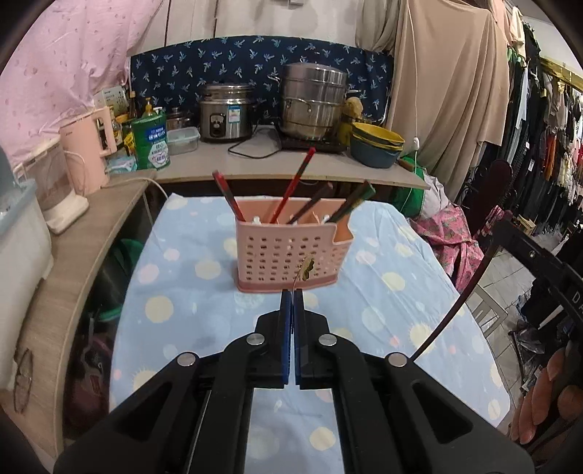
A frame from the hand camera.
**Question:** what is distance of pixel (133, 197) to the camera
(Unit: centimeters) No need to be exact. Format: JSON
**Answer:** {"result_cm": 47}

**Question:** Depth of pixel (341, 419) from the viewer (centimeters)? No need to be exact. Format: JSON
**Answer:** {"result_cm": 5}

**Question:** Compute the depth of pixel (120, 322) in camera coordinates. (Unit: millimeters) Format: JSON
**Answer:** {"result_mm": 276}

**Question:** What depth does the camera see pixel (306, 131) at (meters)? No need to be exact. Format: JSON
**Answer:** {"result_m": 0.83}

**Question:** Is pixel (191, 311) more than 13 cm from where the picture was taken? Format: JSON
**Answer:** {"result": true}

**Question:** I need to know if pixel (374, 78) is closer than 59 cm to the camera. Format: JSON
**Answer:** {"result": false}

